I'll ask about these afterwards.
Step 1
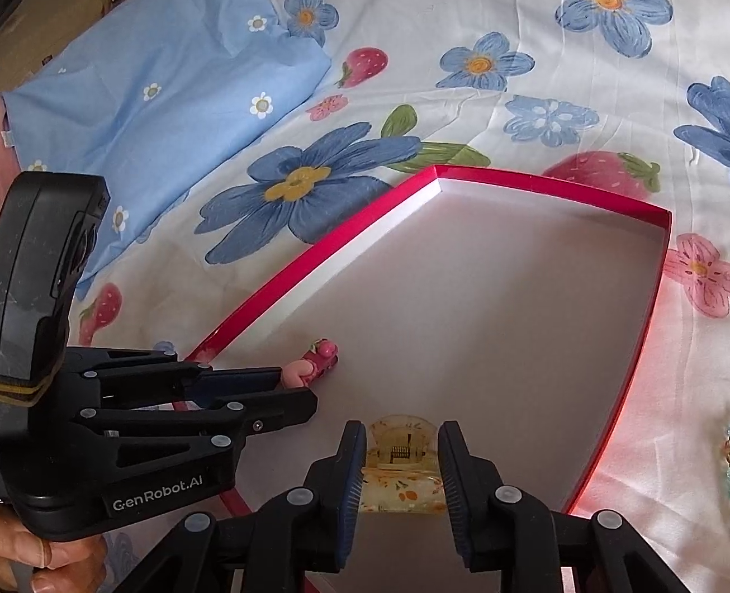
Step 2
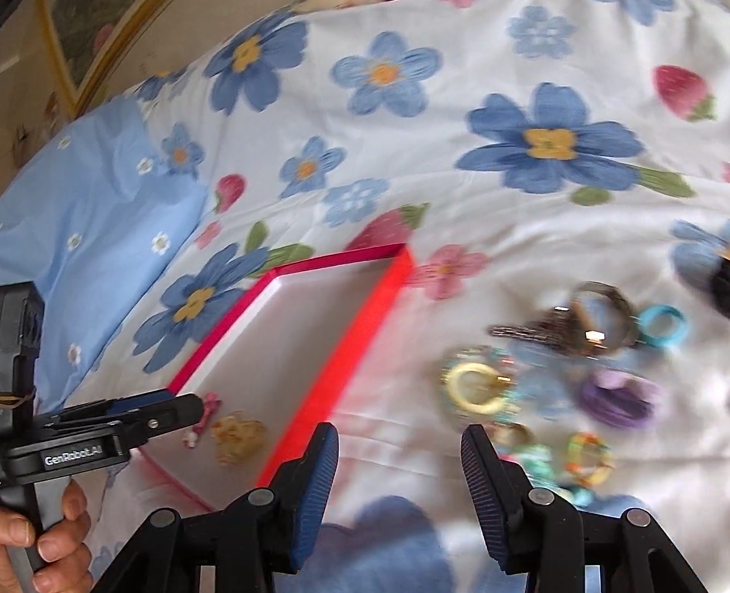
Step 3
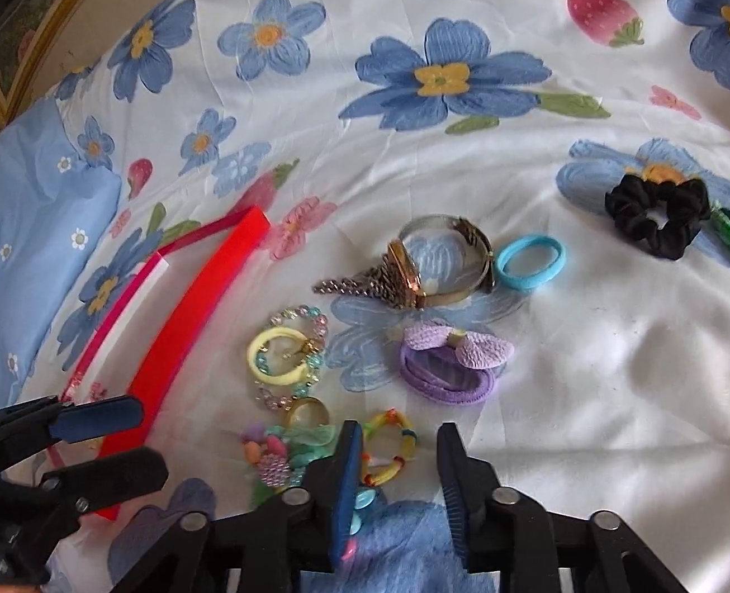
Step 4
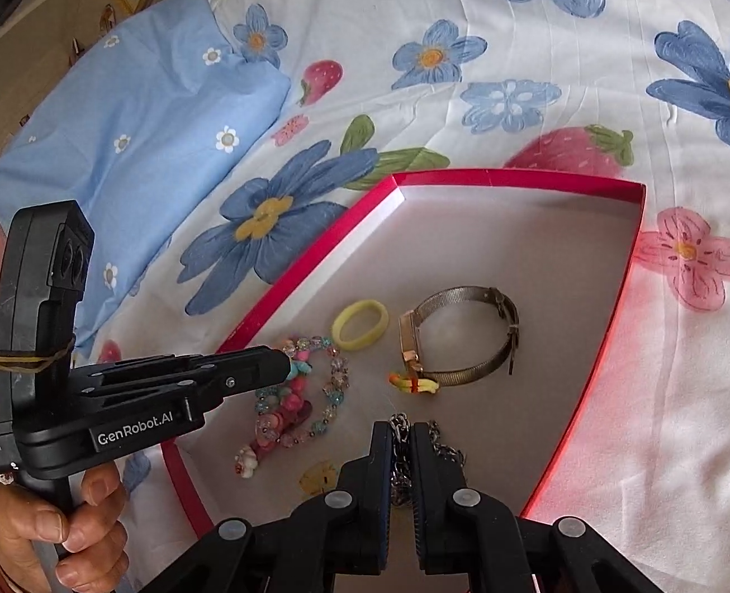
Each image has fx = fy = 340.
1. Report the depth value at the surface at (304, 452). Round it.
17 centimeters
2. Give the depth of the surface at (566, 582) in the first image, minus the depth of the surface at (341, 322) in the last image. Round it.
-15 centimeters
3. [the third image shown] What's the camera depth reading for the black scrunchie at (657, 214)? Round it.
14 centimeters
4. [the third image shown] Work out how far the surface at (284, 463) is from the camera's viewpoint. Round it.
12 centimeters
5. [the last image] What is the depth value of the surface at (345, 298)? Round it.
24 centimeters
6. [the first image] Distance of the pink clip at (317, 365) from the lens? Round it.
19 centimeters
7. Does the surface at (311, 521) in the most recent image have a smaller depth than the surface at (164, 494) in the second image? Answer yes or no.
yes
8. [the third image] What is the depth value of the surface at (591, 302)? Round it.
14 centimeters
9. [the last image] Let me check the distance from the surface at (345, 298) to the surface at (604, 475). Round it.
19 centimeters
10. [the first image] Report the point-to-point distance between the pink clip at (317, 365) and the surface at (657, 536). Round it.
19 centimeters
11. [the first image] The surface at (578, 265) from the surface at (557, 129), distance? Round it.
24 centimeters
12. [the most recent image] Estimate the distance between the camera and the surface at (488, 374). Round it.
15 centimeters
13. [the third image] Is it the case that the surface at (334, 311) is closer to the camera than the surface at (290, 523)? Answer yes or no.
no
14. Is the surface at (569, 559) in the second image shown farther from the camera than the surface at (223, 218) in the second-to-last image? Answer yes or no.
no
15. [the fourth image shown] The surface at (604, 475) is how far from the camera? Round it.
9 centimeters
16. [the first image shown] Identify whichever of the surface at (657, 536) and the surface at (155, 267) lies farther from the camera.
the surface at (155, 267)
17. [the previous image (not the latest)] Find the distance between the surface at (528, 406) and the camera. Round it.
12 centimeters
